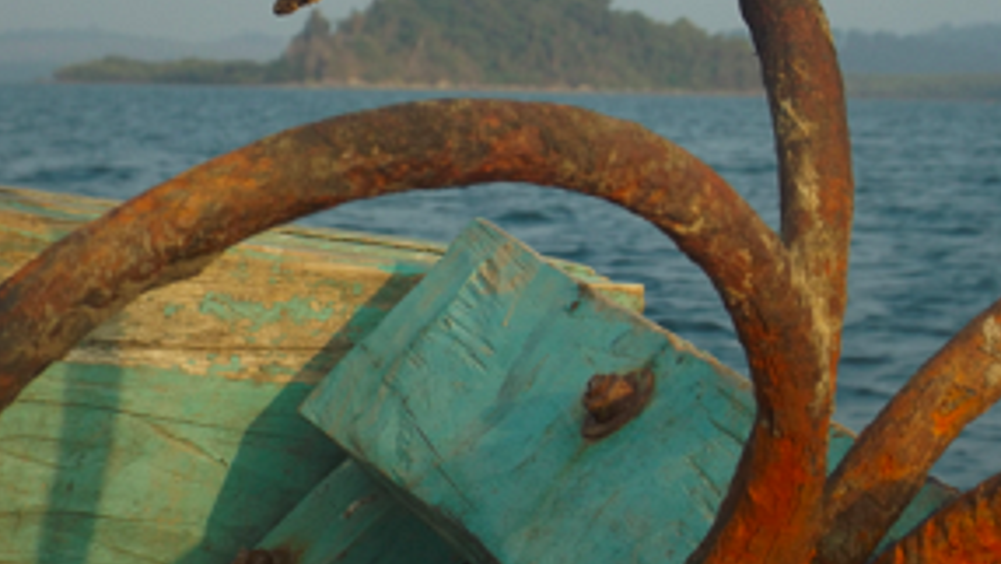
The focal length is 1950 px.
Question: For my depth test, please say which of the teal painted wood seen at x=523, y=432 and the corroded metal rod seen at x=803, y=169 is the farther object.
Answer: the teal painted wood

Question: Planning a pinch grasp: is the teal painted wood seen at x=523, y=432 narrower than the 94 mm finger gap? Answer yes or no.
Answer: no

